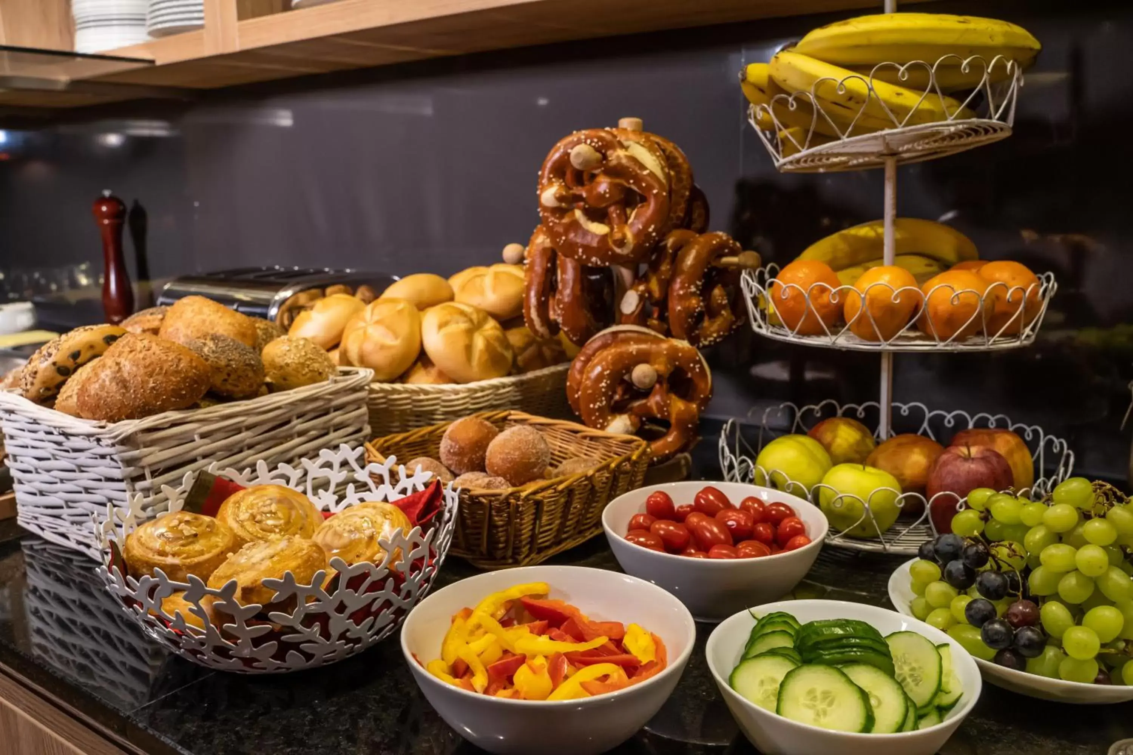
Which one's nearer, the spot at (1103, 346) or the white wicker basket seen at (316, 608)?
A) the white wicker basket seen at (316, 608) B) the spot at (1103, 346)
A
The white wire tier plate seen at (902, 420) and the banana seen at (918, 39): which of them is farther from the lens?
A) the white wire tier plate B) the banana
A
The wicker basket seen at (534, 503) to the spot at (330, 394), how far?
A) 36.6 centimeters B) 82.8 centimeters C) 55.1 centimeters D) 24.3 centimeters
D
